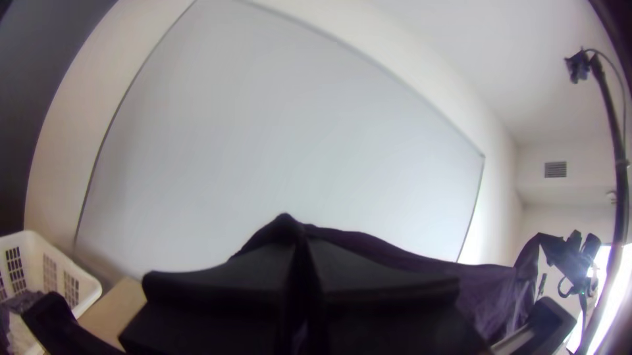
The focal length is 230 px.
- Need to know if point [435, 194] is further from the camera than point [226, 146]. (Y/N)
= Y
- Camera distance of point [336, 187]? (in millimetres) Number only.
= 876
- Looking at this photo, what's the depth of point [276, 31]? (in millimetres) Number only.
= 841
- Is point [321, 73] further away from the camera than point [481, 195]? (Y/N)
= N
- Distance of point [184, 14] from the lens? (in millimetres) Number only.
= 752
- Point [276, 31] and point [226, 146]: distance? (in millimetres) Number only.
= 563
